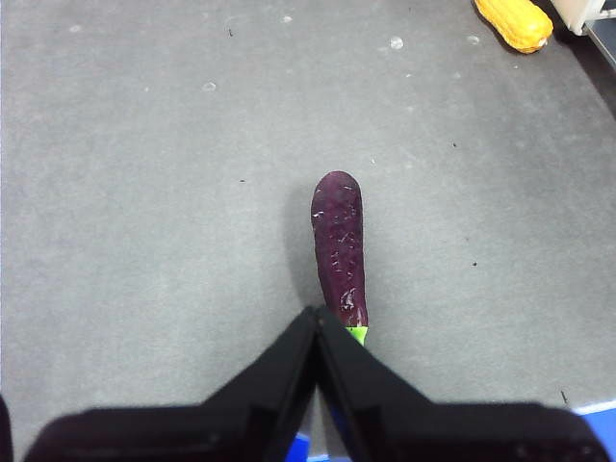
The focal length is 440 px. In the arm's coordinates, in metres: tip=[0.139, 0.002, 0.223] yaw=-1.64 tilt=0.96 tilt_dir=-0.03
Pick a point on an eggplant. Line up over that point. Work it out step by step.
Eggplant: at (339, 245)
Where the gripper would land: (335, 452)
Error right in the picture ≈ 0.009 m
Error up in the picture ≈ 0.136 m
Picture right, in the arm's axes = (cos(yaw), sin(yaw)) = (cos(-1.64), sin(-1.64)) = (-0.069, -0.998)
Picture up, in the arm's axes = (-sin(yaw), cos(yaw)) = (0.998, -0.069)
Move = error right × picture right + error up × picture up = 0.009 × (-0.069, -0.998) + 0.136 × (0.998, -0.069) = (0.135, -0.018) m
New position = tip + move = (0.139, 0.002) + (0.135, -0.018) = (0.274, -0.016) m
Distance to move = √(0.135² + (-0.018)²) = 0.136 m
Lined up before moving (within 0.02 m)? 0.136 ≥ 0.02, so no
